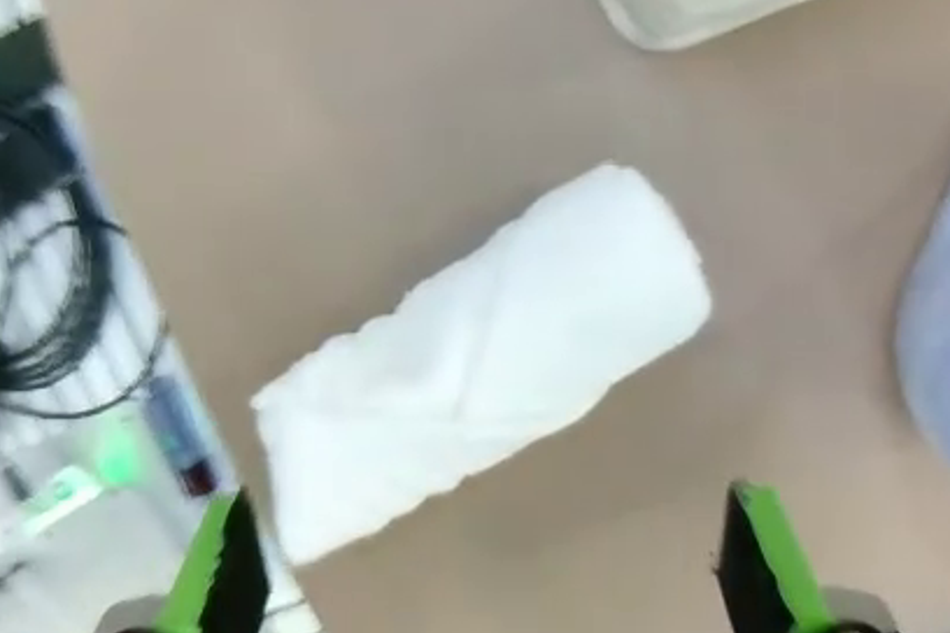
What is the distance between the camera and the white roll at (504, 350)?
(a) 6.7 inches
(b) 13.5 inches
(b) 13.5 inches
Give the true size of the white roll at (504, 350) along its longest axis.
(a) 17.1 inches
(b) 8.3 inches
(b) 8.3 inches
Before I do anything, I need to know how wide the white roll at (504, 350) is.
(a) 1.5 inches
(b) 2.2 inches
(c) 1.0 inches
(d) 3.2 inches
(d) 3.2 inches
